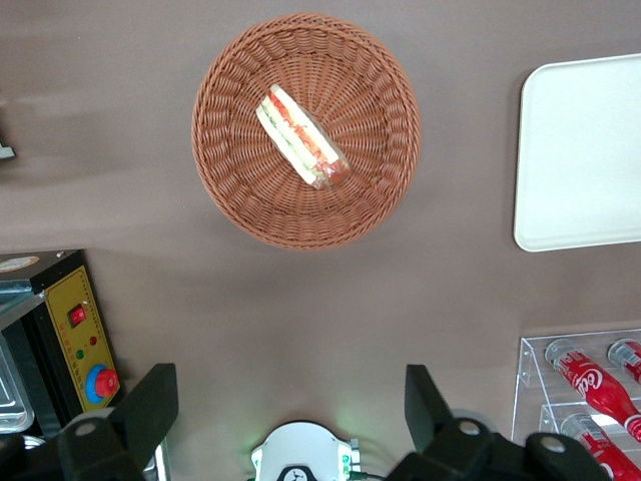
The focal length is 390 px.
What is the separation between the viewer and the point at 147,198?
1.883ft

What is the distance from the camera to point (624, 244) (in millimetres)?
602

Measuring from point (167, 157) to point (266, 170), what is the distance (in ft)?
0.47

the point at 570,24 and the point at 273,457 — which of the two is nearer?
the point at 570,24

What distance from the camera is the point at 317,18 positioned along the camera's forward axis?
44.8 cm

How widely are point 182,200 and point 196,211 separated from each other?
0.084 ft

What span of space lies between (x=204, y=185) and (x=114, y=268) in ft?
0.74

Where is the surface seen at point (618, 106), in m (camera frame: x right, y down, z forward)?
(0.408, -0.192, 0.534)

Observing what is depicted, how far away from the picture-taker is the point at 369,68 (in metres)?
0.49

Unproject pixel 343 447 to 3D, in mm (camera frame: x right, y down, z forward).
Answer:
(36, 369, 708)

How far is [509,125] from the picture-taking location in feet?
1.78

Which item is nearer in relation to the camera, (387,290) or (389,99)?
(389,99)

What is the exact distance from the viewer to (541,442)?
3.80 inches

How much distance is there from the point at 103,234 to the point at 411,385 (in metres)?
0.59

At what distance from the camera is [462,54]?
0.51 meters

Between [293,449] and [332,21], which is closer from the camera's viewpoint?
[332,21]

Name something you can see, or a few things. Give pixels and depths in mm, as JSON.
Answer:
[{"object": "sandwich", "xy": [300, 136], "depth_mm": 453}, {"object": "bottle rack", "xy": [546, 392], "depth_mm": 689}, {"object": "tray", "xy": [581, 159], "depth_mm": 558}, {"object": "basket", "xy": [239, 190], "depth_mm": 550}]

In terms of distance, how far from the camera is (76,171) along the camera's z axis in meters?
0.56
